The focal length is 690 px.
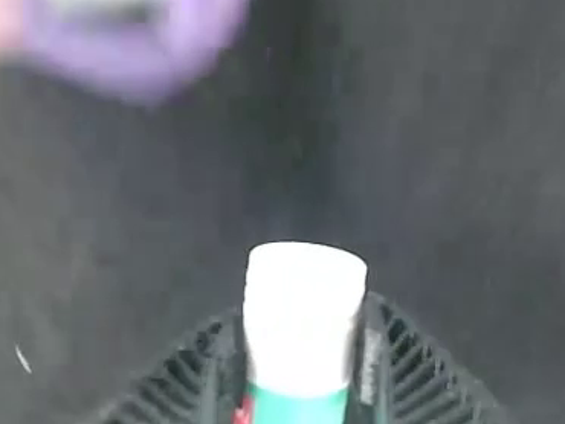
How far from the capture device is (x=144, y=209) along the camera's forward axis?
195mm

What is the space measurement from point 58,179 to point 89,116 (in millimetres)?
19

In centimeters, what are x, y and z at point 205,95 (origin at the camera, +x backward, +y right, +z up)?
(-19.3, -2.1, 3.2)

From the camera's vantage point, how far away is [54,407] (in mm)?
200

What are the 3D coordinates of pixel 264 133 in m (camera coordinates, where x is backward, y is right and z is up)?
(-0.191, -0.005, 0.022)

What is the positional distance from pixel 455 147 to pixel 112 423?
0.120 meters

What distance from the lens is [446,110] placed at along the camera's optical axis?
0.607 ft

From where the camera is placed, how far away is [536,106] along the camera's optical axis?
7.19 inches

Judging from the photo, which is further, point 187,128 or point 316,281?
point 187,128

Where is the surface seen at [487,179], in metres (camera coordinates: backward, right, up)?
(-0.184, 0.056, 0.009)

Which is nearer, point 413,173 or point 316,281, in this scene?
point 316,281

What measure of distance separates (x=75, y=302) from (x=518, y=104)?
134mm

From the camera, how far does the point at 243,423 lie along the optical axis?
0.130 metres

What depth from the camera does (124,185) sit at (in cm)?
19.6

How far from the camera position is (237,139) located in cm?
19.2

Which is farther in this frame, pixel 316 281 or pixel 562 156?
pixel 562 156

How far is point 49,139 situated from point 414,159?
10.1 centimetres

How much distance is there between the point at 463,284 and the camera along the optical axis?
185mm

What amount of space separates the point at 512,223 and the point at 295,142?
63 mm

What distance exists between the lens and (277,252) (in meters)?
0.134
